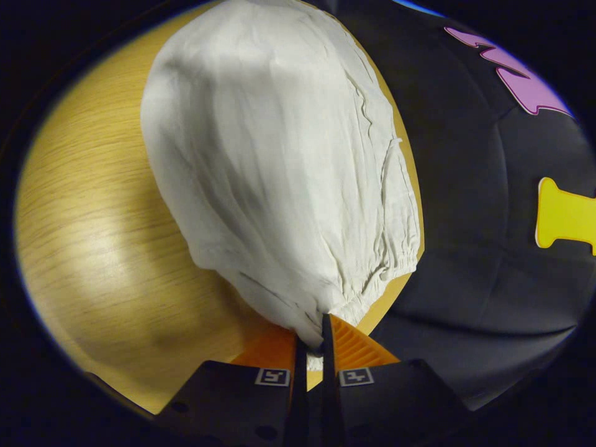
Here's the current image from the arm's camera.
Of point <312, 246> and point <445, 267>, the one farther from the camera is point <445, 267>.
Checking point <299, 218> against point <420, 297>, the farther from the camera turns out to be point <420, 297>.
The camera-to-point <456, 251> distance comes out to 15.3 in.
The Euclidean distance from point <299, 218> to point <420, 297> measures 22.5 in.
